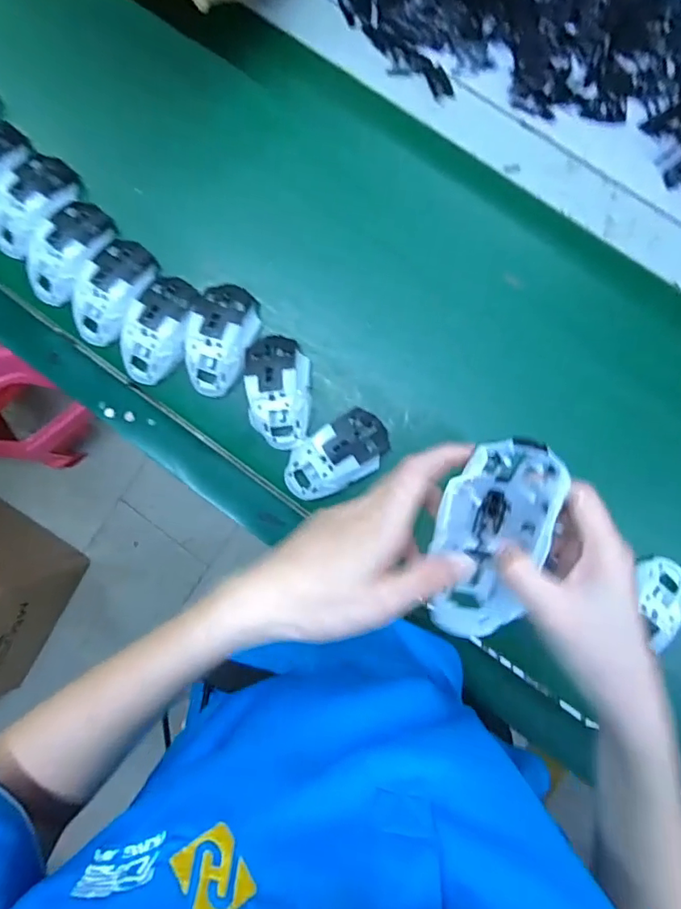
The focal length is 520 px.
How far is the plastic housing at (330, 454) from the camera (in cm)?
54.3
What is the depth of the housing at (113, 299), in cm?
56.4
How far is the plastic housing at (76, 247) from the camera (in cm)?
57.0
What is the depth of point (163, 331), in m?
0.542
